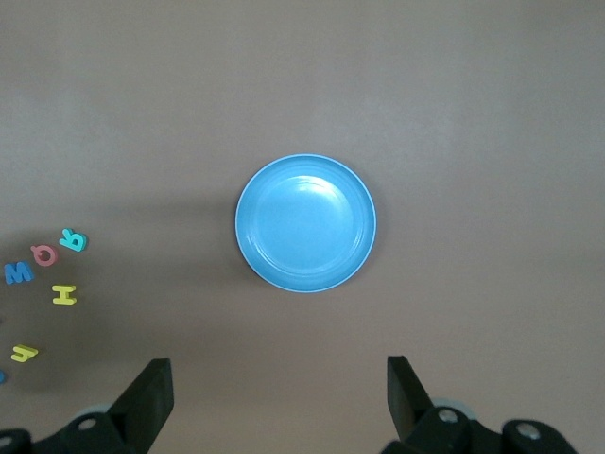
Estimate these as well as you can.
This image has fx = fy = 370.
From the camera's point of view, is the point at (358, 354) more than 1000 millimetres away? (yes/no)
no
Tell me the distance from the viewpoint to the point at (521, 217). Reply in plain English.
The point at (521, 217) sits about 529 millimetres away.
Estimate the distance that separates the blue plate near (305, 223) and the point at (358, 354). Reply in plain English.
Straight line: 221 millimetres.
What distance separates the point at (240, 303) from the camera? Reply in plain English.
The depth is 558 millimetres.
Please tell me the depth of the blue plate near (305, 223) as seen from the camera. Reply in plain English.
The camera is 531 millimetres from the blue plate near (305, 223).
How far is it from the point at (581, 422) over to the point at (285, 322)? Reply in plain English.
Close to 496 millimetres.
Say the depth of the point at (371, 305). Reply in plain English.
Approximately 554 millimetres.
